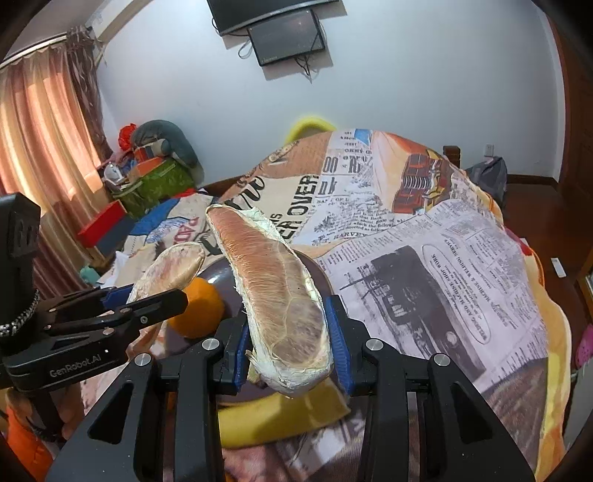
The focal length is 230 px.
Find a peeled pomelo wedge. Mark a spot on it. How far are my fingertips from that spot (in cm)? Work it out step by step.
Where the fingertips would meet: at (292, 309), depth: about 12.9 cm
Peeled pomelo wedge: at (291, 357), depth: about 8.5 cm
Forward = object depth - fingertip depth = 8.5 - 12.9 = -4.4 cm
Right of the fingertips: about -0.1 cm
Down from the fingertips: about 0.8 cm
Distance = sqrt(forward^2 + right^2 + down^2) = sqrt((-4.4)^2 + (-0.1)^2 + 0.8^2) = 4.5 cm
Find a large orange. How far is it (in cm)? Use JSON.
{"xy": [200, 318], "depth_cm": 20.4}
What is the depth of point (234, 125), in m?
1.357
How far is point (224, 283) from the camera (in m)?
0.272
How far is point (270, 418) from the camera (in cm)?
12.5
